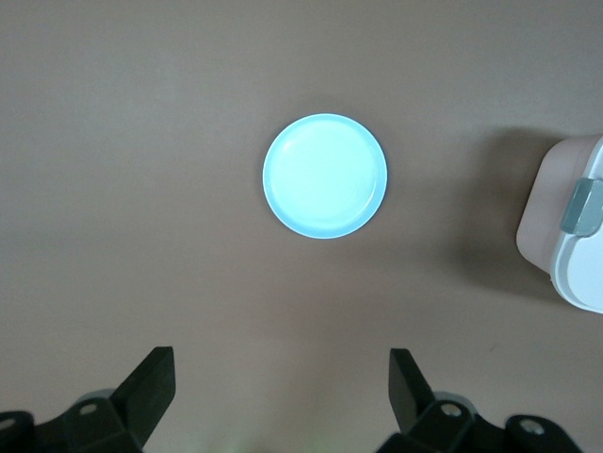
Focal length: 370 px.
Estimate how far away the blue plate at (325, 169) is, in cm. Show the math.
Physical span ≈ 18.6 cm
Edge pixels: (325, 113), (325, 238)
Span in the image = 238 - 113 = 125 px
Depth = focal length * physical span / span in the image = 370 * 18.6 / 125 = 55.1 cm
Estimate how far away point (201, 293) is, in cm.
61.1
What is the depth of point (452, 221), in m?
0.577
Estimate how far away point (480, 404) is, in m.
0.650
